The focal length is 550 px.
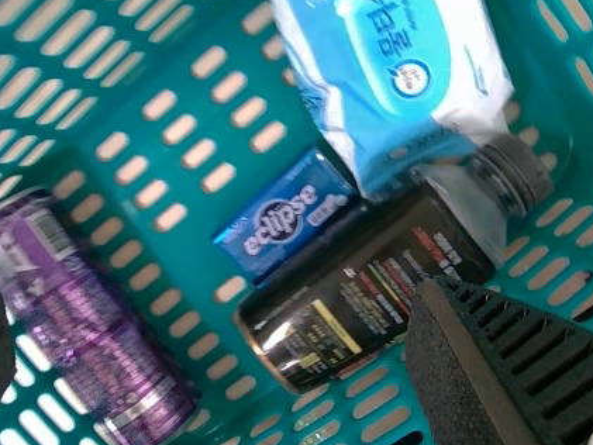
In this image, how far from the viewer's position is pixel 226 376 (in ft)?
1.097

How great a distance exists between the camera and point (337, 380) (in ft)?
0.949

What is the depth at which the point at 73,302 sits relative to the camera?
27.2 cm

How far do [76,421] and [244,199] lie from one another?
15.8 centimetres

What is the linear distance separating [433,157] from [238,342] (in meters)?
0.156

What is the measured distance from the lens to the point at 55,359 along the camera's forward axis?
0.274 m

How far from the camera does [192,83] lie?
0.311m

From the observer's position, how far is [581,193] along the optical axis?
0.975ft

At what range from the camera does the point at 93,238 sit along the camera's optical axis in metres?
0.320

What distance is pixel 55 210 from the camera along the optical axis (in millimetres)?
284

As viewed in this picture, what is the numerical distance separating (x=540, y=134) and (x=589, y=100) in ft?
0.105

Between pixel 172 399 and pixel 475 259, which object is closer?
pixel 475 259

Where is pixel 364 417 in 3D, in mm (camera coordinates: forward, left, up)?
(252, -31, -90)

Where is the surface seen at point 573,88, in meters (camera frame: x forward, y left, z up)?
(0.300, -0.143, 0.069)

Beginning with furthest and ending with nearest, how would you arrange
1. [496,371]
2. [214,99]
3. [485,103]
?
1. [214,99]
2. [485,103]
3. [496,371]

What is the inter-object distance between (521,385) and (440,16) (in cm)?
22.2

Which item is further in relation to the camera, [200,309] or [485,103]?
[200,309]
